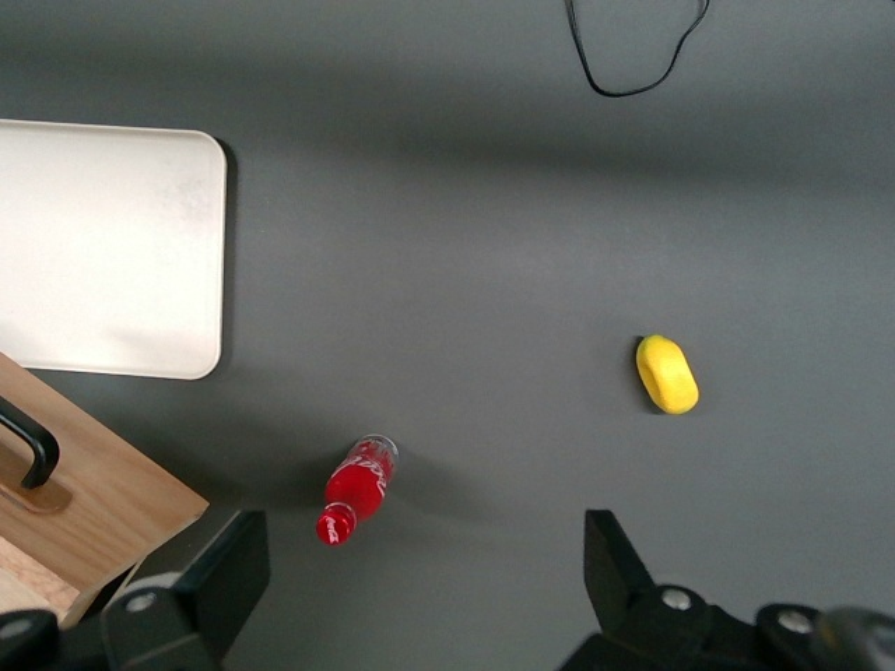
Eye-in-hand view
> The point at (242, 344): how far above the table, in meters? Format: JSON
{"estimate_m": 0.00}
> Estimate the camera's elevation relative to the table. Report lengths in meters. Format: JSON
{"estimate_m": 0.59}
